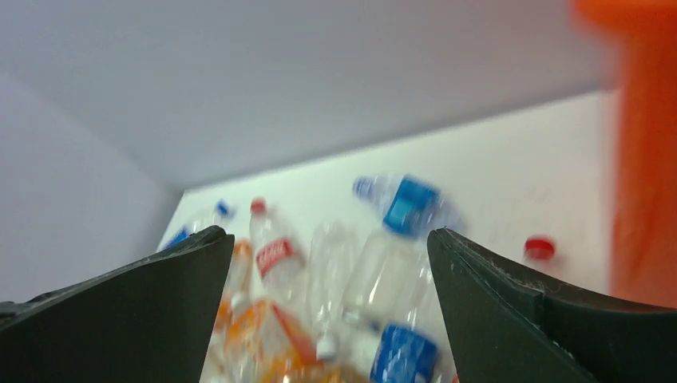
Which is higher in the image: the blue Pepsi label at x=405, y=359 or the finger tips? the finger tips
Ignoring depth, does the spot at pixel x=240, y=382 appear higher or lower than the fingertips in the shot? lower
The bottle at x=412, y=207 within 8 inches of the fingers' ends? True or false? false
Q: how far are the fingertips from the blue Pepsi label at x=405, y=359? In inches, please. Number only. 11.6
